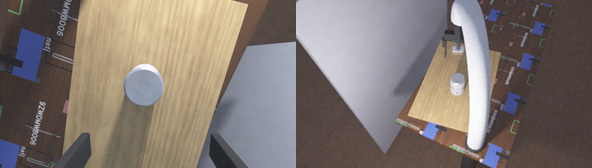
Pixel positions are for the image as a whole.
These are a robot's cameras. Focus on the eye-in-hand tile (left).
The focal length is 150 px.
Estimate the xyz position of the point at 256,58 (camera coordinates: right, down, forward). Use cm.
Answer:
(55.1, -12.9, 74.5)

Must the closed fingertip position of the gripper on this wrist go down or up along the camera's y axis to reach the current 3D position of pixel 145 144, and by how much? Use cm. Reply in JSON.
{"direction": "down", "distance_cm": 11.6}

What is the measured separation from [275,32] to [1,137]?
1811 mm

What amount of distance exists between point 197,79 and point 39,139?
45.7 centimetres

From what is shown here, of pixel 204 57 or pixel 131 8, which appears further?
pixel 204 57

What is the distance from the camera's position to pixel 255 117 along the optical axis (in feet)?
2.05

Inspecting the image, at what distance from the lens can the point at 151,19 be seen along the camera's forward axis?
13.51 inches

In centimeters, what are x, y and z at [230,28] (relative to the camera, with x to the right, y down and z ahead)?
(19.7, -13.2, 34.8)

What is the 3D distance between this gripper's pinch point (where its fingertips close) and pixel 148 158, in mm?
328

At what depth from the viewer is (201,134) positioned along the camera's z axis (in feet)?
1.31

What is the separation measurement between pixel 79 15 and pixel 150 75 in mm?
234

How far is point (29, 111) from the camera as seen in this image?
0.39m

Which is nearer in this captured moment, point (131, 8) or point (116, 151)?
point (131, 8)

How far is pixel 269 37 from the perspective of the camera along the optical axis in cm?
125.5

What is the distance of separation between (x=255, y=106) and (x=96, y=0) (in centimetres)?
73.0

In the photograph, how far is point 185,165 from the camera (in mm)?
418

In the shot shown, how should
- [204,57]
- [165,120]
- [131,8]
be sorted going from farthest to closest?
[165,120] → [204,57] → [131,8]

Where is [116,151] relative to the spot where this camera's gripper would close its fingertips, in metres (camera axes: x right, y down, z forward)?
(-0.091, 0.137, 0.283)

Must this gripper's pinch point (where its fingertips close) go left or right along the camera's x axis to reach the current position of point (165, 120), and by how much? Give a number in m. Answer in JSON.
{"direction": "right", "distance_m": 0.046}

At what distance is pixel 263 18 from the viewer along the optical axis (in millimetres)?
1227

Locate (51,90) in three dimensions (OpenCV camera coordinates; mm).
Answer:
(-249, 17, 377)

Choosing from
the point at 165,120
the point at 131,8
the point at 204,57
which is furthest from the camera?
the point at 165,120

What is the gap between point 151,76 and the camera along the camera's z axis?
25.8cm

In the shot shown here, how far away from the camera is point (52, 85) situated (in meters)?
0.38

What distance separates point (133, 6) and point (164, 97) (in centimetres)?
23.0

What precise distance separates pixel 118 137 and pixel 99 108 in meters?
0.10
